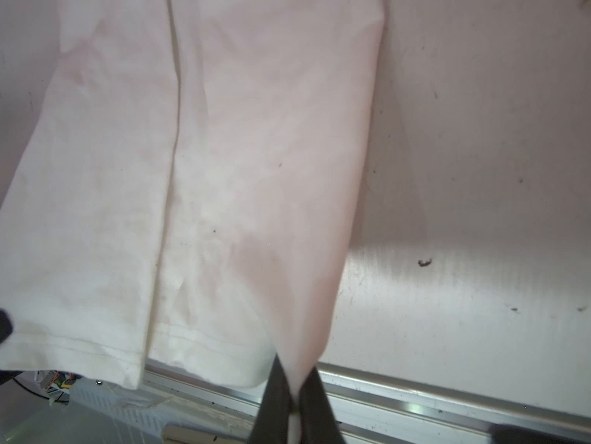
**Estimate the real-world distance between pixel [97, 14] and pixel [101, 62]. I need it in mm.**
roughly 33 millimetres

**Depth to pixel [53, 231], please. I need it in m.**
Its depth is about 0.190 metres.

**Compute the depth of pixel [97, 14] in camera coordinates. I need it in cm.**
Maybe 18.6 centimetres.

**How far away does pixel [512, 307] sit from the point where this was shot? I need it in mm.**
Looks like 137 millimetres.

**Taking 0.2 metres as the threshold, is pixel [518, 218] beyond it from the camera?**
no

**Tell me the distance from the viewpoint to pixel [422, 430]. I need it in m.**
It's roughly 0.171 metres from the lens.

